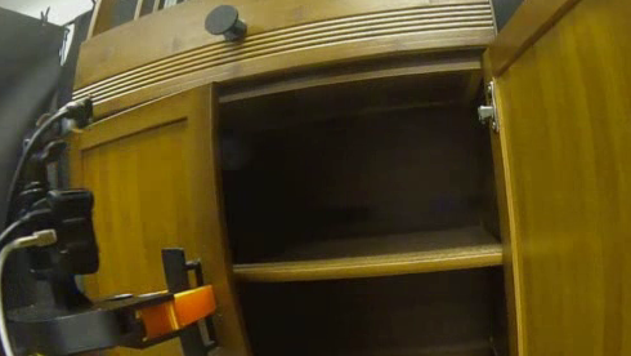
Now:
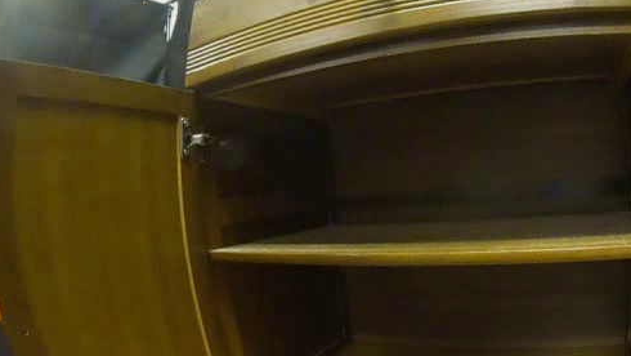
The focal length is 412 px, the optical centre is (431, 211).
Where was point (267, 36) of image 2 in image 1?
[140, 80]
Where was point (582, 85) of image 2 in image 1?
[432, 111]
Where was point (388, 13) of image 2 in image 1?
[238, 61]
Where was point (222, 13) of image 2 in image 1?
[102, 56]
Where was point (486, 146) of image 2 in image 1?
[343, 170]
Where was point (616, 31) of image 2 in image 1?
[437, 69]
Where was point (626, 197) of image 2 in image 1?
[475, 213]
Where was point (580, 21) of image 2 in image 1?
[406, 61]
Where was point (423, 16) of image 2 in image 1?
[266, 63]
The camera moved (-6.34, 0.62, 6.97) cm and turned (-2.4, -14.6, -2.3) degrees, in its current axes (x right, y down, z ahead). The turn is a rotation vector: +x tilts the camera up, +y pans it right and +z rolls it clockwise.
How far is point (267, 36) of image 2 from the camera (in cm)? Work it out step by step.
Match in image 1: (140, 80)
Lens distortion: too large to triangulate
Depth ~ 40.8 cm
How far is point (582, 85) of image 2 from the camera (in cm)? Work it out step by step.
Match in image 1: (432, 111)
Lens distortion: too large to triangulate
Depth ~ 66.8 cm
